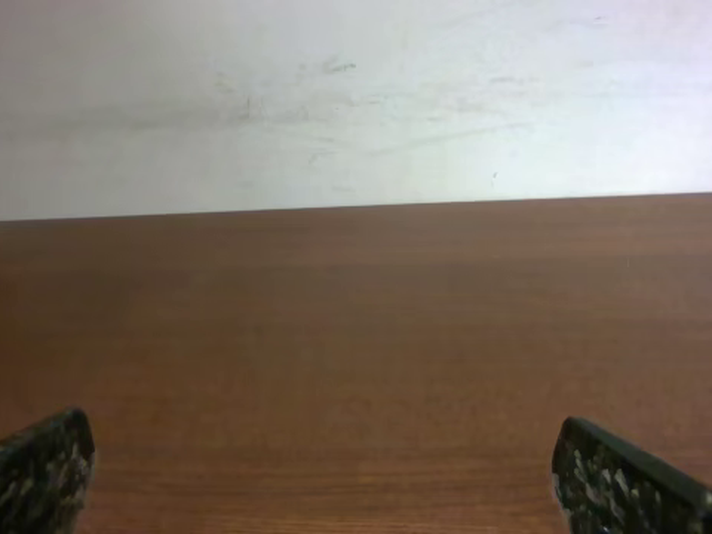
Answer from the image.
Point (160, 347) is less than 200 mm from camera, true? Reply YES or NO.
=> NO
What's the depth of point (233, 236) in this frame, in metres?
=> 0.572 m
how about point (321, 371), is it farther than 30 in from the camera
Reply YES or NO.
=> NO
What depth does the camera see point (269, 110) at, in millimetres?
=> 570 mm
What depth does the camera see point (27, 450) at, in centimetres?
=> 7.2 cm
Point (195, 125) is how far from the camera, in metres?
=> 0.581 m
